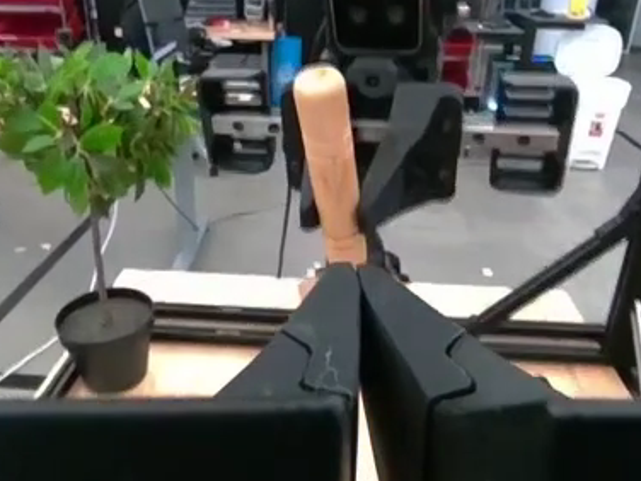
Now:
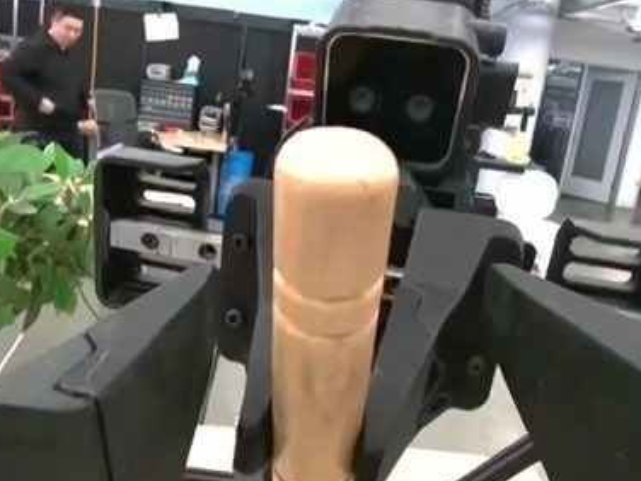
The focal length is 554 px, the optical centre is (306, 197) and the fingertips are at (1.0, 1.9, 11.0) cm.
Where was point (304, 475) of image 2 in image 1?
[333, 229]
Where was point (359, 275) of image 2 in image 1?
[336, 129]
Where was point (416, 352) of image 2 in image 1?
[391, 165]
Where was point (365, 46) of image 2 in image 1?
out of view
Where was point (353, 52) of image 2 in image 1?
out of view
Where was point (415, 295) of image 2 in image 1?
[394, 136]
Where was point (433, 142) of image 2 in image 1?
[409, 35]
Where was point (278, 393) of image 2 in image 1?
[314, 190]
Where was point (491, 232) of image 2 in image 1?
[441, 94]
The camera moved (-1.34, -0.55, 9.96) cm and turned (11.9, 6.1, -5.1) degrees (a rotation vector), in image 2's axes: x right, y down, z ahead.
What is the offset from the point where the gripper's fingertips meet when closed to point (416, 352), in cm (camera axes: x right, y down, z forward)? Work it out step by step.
Match in image 1: (391, 165)
Lens distortion: small
With the camera's turn undone = (391, 165) rotated by (-11.9, -6.1, 5.1) degrees = (329, 286)
Disparity in x = 329 − 416 = -87 px
Pixels from centre = 329 − 306 = 23 px
Depth = (focal length × move right − pixels from centre × move ahead) / disparity = (554 × (-1.34) − 23 × 9.96) / (-87) = (-742.36 − 229.08) / (-87) = -971.44 / (-87) = 11.2 cm
Right of the camera = (x − centre x) × depth / focal length = (416 − 306) × 11.2 / 554 = 2.2 cm
Down from the camera = (y − centre y) × depth / focal length = (352 − 197) × 11.2 / 554 = 3.1 cm
From the fingertips = (right, down, depth) − fingertips = (2.2, 3.1, 11.2) − (1.0, 1.9, 11.0) = (1.2, 1.2, 0.2) cm
Between the fingers? maybe
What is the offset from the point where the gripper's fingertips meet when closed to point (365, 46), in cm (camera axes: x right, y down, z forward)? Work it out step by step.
Match in image 1: out of view, so can't triangulate
Depth ≈ 16.8 cm
Right of the camera = (x − centre x) × depth / focal length = (365 − 306) × 16.8 / 554 = 1.8 cm
Down from the camera = (y − centre y) × depth / focal length = (46 − 197) × 16.8 / 554 = -4.6 cm
From the fingertips = (right, down, depth) − fingertips = (1.8, -4.6, 16.8) − (1.0, 1.9, 11.0) = (0.8, -6.5, 5.8) cm
Between the fingers? no
